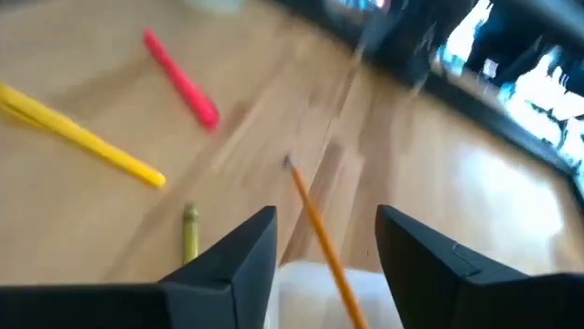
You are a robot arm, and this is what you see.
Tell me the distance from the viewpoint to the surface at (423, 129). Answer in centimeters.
42.8
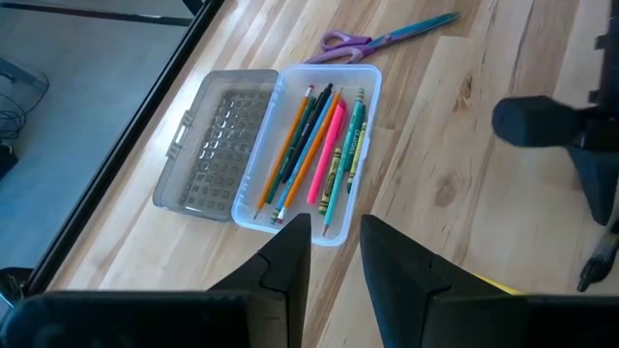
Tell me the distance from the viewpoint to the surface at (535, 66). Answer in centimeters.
33.6
